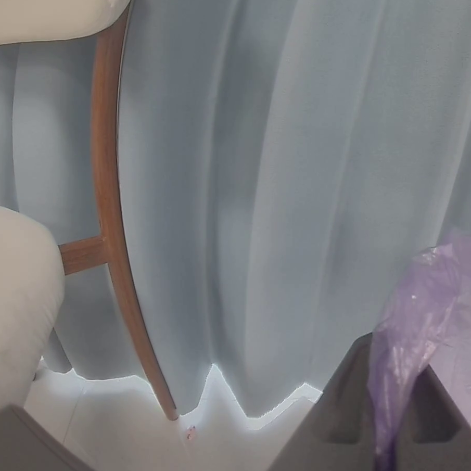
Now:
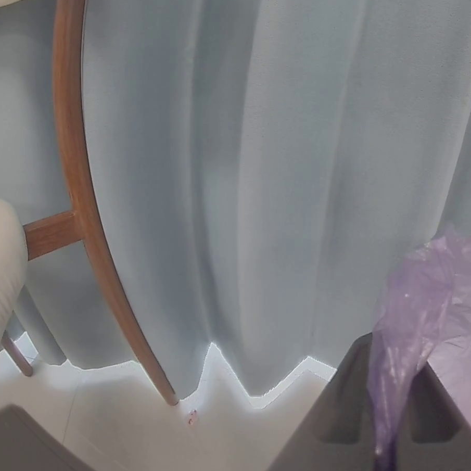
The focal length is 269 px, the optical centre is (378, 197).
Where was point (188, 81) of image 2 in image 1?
[209, 125]
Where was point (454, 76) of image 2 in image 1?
[443, 134]
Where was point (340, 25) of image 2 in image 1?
[345, 85]
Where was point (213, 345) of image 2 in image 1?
[214, 367]
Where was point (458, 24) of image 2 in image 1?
[448, 87]
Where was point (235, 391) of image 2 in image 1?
[233, 411]
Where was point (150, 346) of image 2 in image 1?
[158, 361]
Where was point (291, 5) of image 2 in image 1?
[303, 72]
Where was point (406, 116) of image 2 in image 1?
[401, 168]
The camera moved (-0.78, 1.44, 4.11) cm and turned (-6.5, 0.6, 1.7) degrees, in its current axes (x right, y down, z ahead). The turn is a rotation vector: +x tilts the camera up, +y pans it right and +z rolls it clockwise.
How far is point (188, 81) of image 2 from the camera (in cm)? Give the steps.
In image 1: (209, 125)
Lens distortion: too large to triangulate
Estimated depth ≈ 28.1 cm
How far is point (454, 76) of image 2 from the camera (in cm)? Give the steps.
In image 1: (443, 134)
Lens distortion: too large to triangulate
Estimated depth ≈ 26.6 cm
